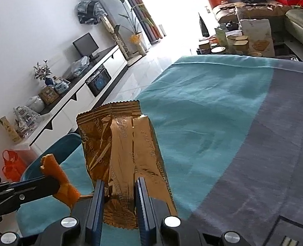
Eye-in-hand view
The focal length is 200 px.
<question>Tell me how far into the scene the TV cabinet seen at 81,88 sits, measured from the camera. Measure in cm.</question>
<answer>194.8 cm</answer>
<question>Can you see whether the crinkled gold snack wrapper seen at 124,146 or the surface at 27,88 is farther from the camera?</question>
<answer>The surface at 27,88</answer>
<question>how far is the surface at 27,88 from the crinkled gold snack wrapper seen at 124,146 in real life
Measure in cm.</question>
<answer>206.9 cm</answer>
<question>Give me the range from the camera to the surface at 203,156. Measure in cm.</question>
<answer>18.5 cm</answer>
